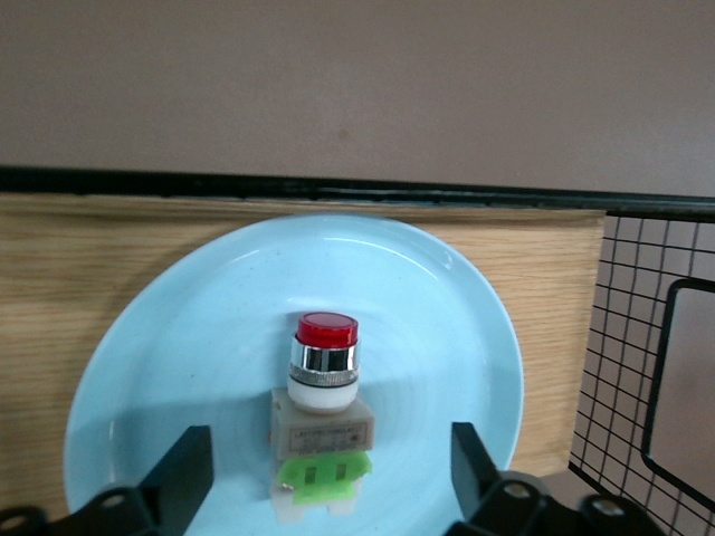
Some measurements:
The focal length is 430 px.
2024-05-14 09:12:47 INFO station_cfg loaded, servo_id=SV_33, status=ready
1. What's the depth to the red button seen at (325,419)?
16.2 centimeters
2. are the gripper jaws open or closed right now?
The jaws are open, with a wide gap between them.
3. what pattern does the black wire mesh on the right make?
It makes a grid of small, roughly square openings.
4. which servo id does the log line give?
The servo id in the log is SV_33.
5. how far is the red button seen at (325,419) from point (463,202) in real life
10.7 centimeters
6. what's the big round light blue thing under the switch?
It's a light blue plate.
